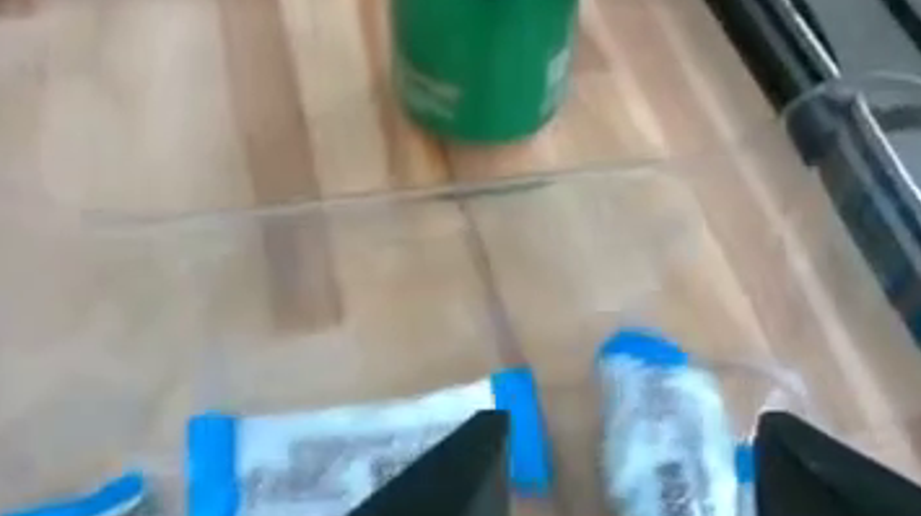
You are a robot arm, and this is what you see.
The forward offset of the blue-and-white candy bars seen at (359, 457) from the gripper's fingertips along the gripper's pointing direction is 96 mm.
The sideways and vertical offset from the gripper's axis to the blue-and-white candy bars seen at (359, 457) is 67 mm to the left and 55 mm down.
